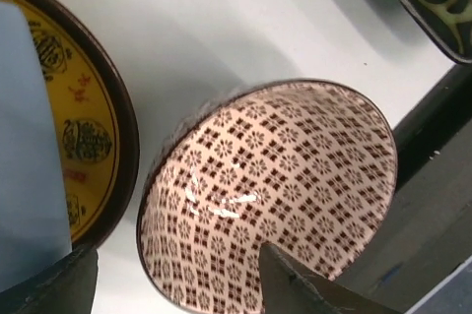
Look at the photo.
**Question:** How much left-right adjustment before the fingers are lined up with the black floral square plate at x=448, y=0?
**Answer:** 12.4 cm right

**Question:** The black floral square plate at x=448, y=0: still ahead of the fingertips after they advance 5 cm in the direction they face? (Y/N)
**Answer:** Y

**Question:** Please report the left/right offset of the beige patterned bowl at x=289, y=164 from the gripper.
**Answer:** 6.0 cm right

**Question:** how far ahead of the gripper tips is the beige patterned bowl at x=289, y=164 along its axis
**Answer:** 6.3 cm

